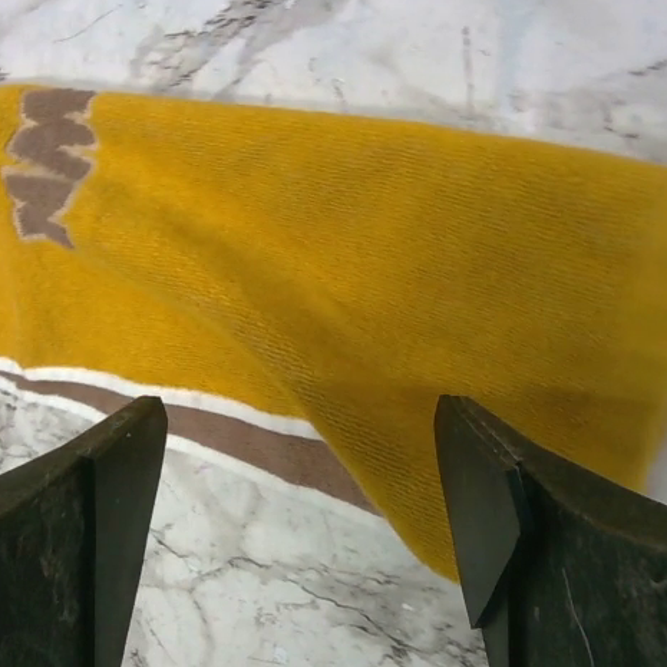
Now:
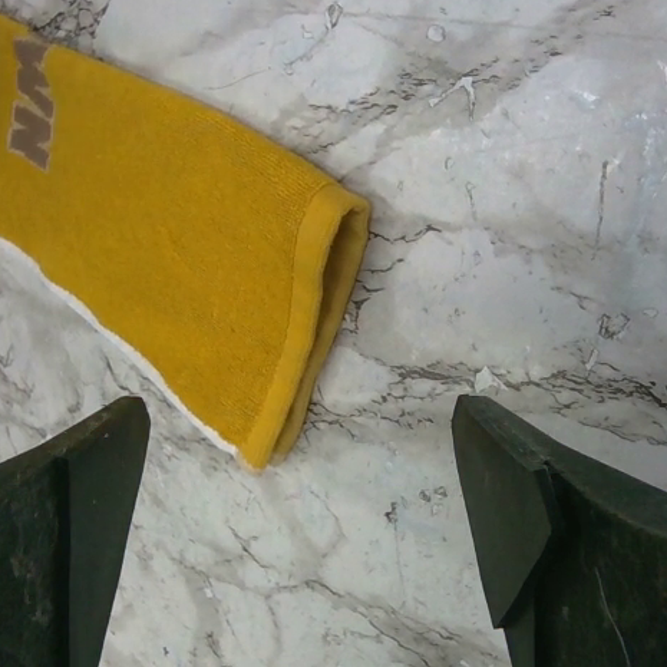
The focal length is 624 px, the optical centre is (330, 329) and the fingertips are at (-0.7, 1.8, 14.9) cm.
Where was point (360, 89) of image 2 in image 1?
[215, 7]
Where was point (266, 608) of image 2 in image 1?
[191, 604]
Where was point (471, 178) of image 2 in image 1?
[337, 75]
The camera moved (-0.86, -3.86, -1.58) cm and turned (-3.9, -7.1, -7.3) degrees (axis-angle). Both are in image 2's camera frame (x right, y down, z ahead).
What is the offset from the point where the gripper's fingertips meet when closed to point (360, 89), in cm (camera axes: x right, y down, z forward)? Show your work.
Match in image 1: (215, 7)
Lens distortion: small
With the camera's turn undone = (215, 7) rotated by (3.9, 7.1, 7.3) degrees = (336, -52)
Disparity in y = -52 - 89 = -141 px
Pixels from centre = -52 - 329 = -381 px
Depth = (focal length × move down - pixels from centre × move ahead) / disparity = (624 × (-3.86) - (-381) × (-1.58)) / (-141) = (-2408.64 - 601.98) / (-141) = -3010.62 / (-141) = 21.4 cm
Right of the camera = (x - centre x) × depth / focal length = (360 - 330) × 21.4 / 624 = 1.0 cm
Down from the camera = (y - centre y) × depth / focal length = (89 - 329) × 21.4 / 624 = -8.2 cm
Offset = (right, down, depth) - fingertips = (1.0, -8.2, 21.4) - (-0.7, 1.8, 14.9) = (1.7, -10.0, 6.5) cm
Between the fingers? no
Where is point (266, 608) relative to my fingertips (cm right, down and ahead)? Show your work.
Match in image 1: (191, 604)
Lens distortion: small
With the camera's turn undone = (191, 604) rotated by (3.9, 7.1, 7.3) degrees = (243, 535)
Disparity in y = 535 - 608 = -73 px
Pixels from centre = 535 - 329 = 206 px
Depth = (focal length × move down - pixels from centre × move ahead) / disparity = (624 × (-3.86) - 206 × (-1.58)) / (-73) = (-2408.64 - (-325.48)) / (-73) = -2083.16 / (-73) = 28.5 cm
Right of the camera = (x - centre x) × depth / focal length = (266 - 330) × 28.5 / 624 = -2.9 cm
Down from the camera = (y - centre y) × depth / focal length = (608 - 329) × 28.5 / 624 = 12.7 cm
Offset = (right, down, depth) - fingertips = (-2.9, 12.7, 28.5) - (-0.7, 1.8, 14.9) = (-2.2, 10.9, 13.6) cm
Between the fingers? no
